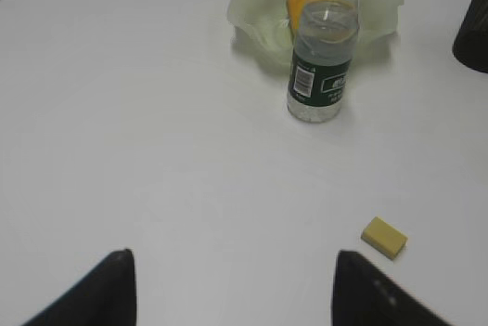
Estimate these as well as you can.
| the bottle left/right of gripper | right |
| the eraser left/right of gripper | right |
| fingertip plane to the bottle | 13 inches |
| the eraser z-depth | 15 inches |
| Image-frame vertical shift to point the gripper at the bottle | up |
